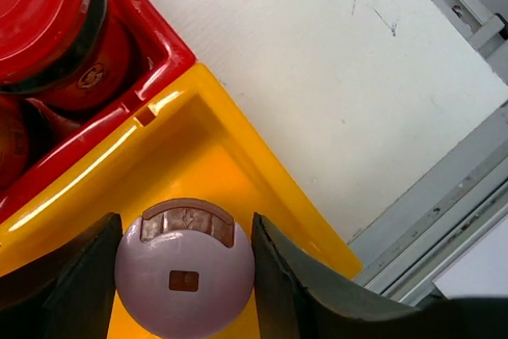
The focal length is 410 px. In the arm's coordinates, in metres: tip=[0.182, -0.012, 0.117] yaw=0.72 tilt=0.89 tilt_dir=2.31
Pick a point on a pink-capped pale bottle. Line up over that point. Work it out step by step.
Pink-capped pale bottle: pixel (185, 276)
Spot straight below the gripper: (187, 225)
Error right in the picture ~ 0.001 m
Error up in the picture ~ -0.014 m
Picture right, in the arm's axes = (cos(yaw), sin(yaw)) = (cos(0.72), sin(0.72)) = (0.752, 0.659)
Picture up, in the arm's axes = (-sin(yaw), cos(yaw)) = (-0.659, 0.752)
Move = error right * picture right + error up * picture up = 0.001 * (0.752, 0.659) + (-0.014) * (-0.659, 0.752) = (0.010, -0.010) m
Target = tip + move = (0.182, -0.012) + (0.010, -0.010) = (0.192, -0.022) m
Length of the move = sqrt(0.010**2 + (-0.010)**2) = 0.014 m
Lined up to begin with (within 0.02 m)? 0.014 < 0.02, so yes
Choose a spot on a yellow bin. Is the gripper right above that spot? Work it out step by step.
Yellow bin: pixel (220, 157)
Spot straight below the gripper: (187, 225)
Error right in the picture ~ 0.014 m
Error up in the picture ~ 0.031 m
Picture right, in the arm's axes = (cos(yaw), sin(yaw)) = (cos(0.72), sin(0.72)) = (0.752, 0.659)
Picture up, in the arm's axes = (-sin(yaw), cos(yaw)) = (-0.659, 0.752)
Move = error right * picture right + error up * picture up = 0.014 * (0.752, 0.659) + 0.031 * (-0.659, 0.752) = (-0.010, 0.033) m
Target = tip + move = (0.182, -0.012) + (-0.010, 0.033) = (0.172, 0.021) m
Length of the move = sqrt((-0.010)**2 + 0.033**2) = 0.034 m
Lined up (within 0.02 m)? 0.034 >= 0.02, so no
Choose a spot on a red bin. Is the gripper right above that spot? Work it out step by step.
Red bin: pixel (155, 57)
Spot straight below the gripper: (187, 225)
Error right in the picture ~ -0.020 m
Error up in the picture ~ 0.075 m
Picture right, in the arm's axes = (cos(yaw), sin(yaw)) = (cos(0.72), sin(0.72)) = (0.752, 0.659)
Picture up, in the arm's axes = (-sin(yaw), cos(yaw)) = (-0.659, 0.752)
Move = error right * picture right + error up * picture up = -0.020 * (0.752, 0.659) + 0.075 * (-0.659, 0.752) = (-0.064, 0.043) m
Target = tip + move = (0.182, -0.012) + (-0.064, 0.043) = (0.118, 0.031) m
Length of the move = sqrt((-0.064)**2 + 0.043**2) = 0.077 m
Lined up (within 0.02 m)? 0.077 >= 0.02, so no
